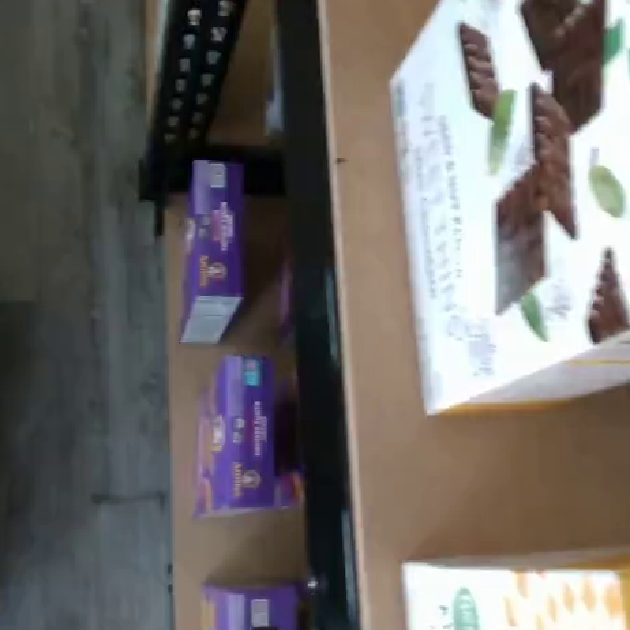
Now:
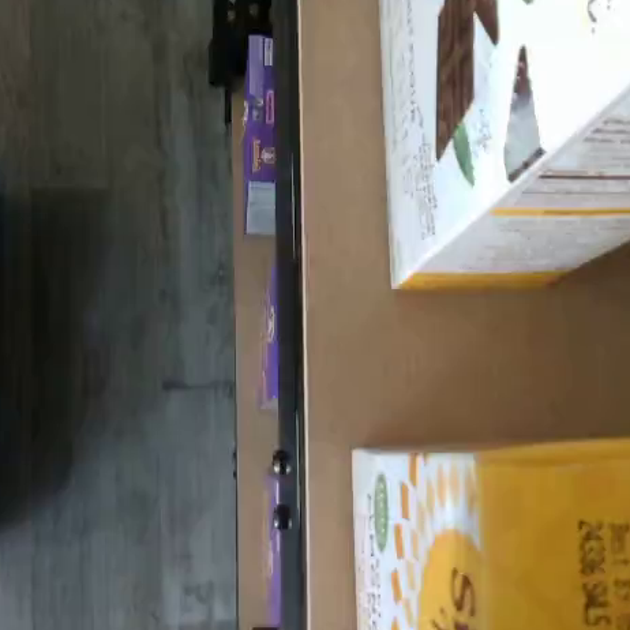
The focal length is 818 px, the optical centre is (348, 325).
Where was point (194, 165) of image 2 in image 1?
[124, 276]
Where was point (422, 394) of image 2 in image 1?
[459, 508]
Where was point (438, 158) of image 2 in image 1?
[498, 314]
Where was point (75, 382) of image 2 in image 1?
[0, 499]
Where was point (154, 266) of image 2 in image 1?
[84, 377]
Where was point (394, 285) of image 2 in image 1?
[430, 411]
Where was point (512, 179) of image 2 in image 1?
[595, 342]
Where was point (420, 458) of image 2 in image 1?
[532, 574]
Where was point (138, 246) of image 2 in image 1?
[67, 357]
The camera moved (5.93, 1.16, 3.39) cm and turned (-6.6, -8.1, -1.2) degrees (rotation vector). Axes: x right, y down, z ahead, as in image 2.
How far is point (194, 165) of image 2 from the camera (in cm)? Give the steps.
In image 1: (124, 276)
Lens distortion: small
Corrected for the turn = (124, 276) rotated by (6.6, 8.1, 1.2) degrees = (244, 179)
Disparity in x = 244 − 194 = 50 px
Pixels from centre = 244 − 348 = -104 px
Depth = (focal length × move right − pixels from centre × move ahead) / disparity = (818 × 5.93 − (-104) × 3.39) / 50 = (4850.74 − (-352.56)) / 50 = 5203.3 / 50 = 104.1 cm
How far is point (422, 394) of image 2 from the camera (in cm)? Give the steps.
In image 1: (459, 508)
Lens distortion: small
Corrected for the turn = (459, 508) rotated by (6.6, 8.1, 1.2) degrees = (574, 418)
Disparity in x = 574 − 422 = 152 px
Pixels from centre = 574 − 348 = 226 px
Depth = (focal length × move right − pixels from centre × move ahead) / disparity = (818 × 5.93 − 226 × 3.39) / 152 = (4850.74 − 766.14) / 152 = 4084.6 / 152 = 26.9 cm
